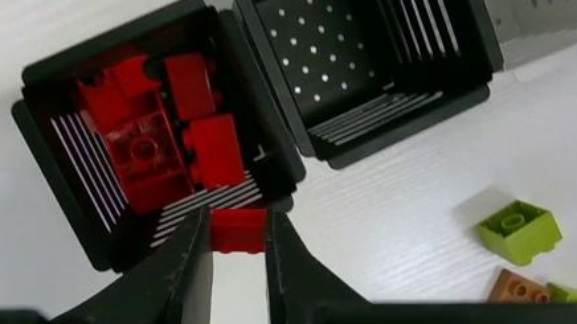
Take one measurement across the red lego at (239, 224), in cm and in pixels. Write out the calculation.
Physical span ≈ 1.2 cm
Opposite edges: (239, 209), (239, 251)
Span in the image = 251 − 209 = 42 px
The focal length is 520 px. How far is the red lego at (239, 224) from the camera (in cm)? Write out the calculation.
Depth = focal length × physical span ÷ span in the image = 520 × 1.2 ÷ 42 = 14.9 cm
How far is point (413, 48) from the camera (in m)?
0.255
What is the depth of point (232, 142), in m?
0.230
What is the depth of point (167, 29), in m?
0.192
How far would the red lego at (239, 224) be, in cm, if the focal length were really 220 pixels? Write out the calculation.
Depth = focal length × physical span ÷ span in the image = 220 × 1.2 ÷ 42 = 6.3 cm
